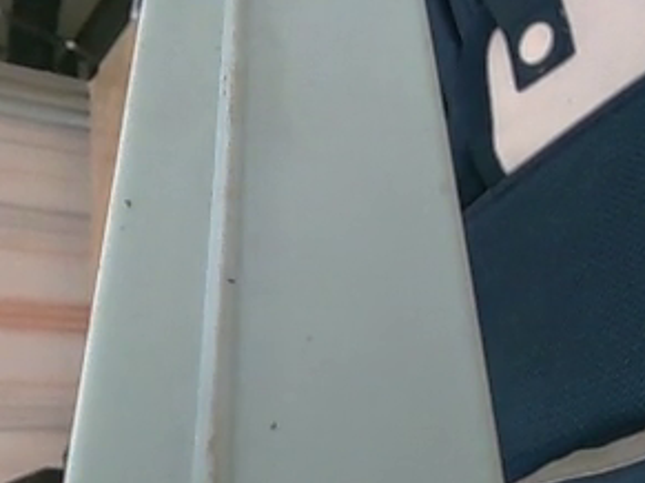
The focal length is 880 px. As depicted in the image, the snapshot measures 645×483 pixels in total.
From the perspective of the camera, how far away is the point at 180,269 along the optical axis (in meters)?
0.07

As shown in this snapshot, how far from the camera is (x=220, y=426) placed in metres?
0.06

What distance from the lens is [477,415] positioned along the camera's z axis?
64 millimetres

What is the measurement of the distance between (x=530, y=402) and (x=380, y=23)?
0.657 ft

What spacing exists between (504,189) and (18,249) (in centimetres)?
71.9

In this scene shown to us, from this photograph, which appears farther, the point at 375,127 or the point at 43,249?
the point at 43,249

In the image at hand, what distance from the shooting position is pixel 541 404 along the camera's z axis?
10.39 inches

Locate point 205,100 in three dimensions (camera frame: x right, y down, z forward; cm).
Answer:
(-1.1, -1.3, 8.5)

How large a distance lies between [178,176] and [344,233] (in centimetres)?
1.6

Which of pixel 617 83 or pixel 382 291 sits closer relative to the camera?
pixel 382 291

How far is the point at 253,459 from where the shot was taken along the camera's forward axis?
62 mm

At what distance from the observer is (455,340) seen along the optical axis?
68 millimetres

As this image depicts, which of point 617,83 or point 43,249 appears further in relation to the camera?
point 43,249

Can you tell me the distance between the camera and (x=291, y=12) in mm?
93

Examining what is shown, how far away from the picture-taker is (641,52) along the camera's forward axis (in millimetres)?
272

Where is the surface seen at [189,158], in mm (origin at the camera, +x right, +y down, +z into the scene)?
(-12, -7, 80)

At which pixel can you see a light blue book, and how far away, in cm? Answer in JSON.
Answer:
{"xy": [275, 364], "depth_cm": 6.7}
